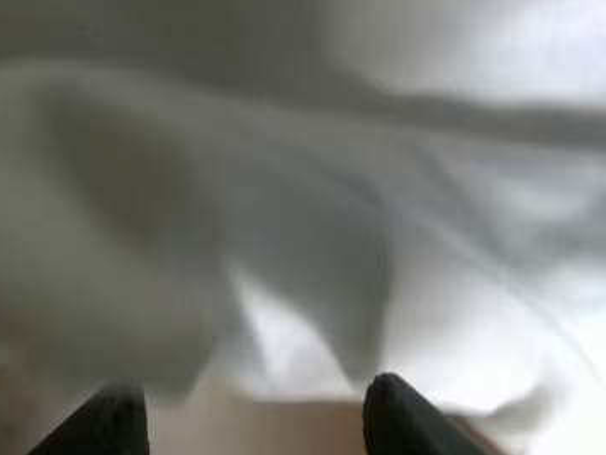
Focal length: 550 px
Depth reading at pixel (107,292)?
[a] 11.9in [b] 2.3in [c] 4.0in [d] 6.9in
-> [c]
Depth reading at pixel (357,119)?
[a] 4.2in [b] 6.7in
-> [a]
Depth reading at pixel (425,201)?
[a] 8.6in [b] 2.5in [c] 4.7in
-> [c]
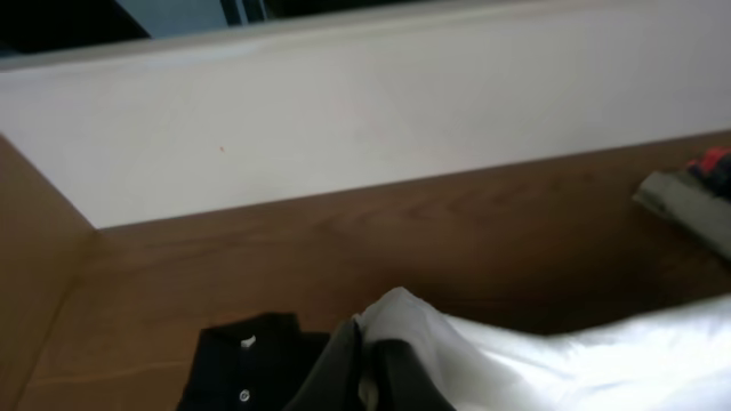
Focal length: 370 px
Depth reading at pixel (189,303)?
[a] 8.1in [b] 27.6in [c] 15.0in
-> [b]
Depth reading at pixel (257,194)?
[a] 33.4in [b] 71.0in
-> [a]
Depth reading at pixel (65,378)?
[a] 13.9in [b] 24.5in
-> [b]
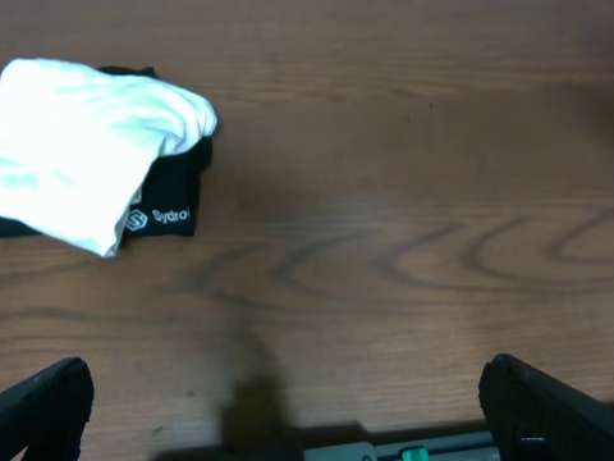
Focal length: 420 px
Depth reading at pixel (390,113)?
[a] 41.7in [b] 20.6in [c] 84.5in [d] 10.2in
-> [b]
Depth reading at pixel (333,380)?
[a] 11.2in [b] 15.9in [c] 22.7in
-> [b]
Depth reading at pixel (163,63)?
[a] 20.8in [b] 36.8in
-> [a]
